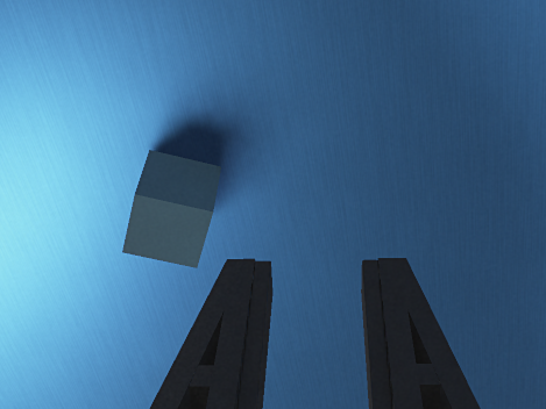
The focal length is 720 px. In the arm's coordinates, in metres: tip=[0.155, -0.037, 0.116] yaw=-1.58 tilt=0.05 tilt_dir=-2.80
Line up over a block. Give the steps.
Block: at (171, 209)
Spot straight below the gripper: (312, 9)
Gap right in the image ~ -0.043 m
Gap up in the image ~ -0.051 m
Image right, in the arm's axes = (cos(yaw), sin(yaw)) = (cos(-1.58), sin(-1.58)) = (-0.009, -1.000)
Image up, in the arm's axes = (-sin(yaw), cos(yaw)) = (1.000, -0.009)
Move = gap right * image right + gap up * image up = -0.043 * (-0.009, -1.000) + (-0.051) * (1.000, -0.009) = (-0.051, 0.043) m
Target = tip + move = (0.155, -0.037) + (-0.051, 0.043) = (0.104, 0.006) m
Distance to move = sqrt((-0.051)**2 + 0.043**2) = 0.067 m
Lined up to begin with (within 0.02 m)? 0.067 >= 0.02, so no
